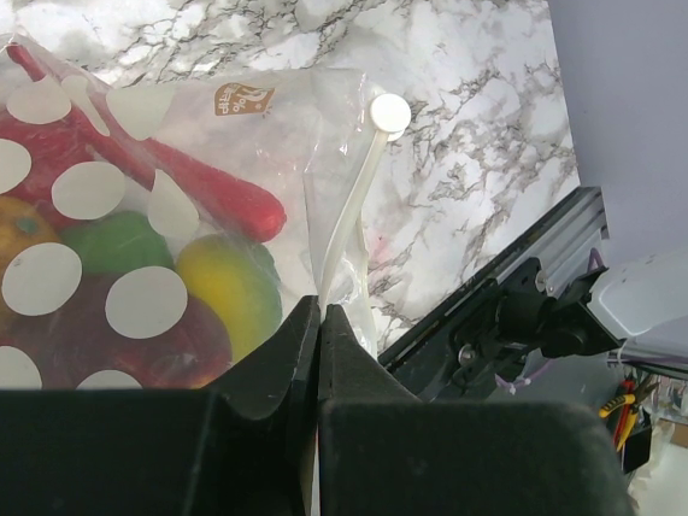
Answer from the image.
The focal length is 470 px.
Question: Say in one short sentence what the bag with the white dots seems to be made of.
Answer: It seems to be made of clear plastic.

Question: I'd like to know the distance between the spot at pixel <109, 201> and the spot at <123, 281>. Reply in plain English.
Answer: Straight-line distance, the spot at pixel <109, 201> to the spot at <123, 281>: 1.6 in.

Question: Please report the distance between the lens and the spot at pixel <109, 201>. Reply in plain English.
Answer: The camera is separated from the spot at pixel <109, 201> by 8.1 in.

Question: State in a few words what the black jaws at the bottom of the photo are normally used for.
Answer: Gripping and picking up objects.

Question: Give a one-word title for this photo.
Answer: Grasping

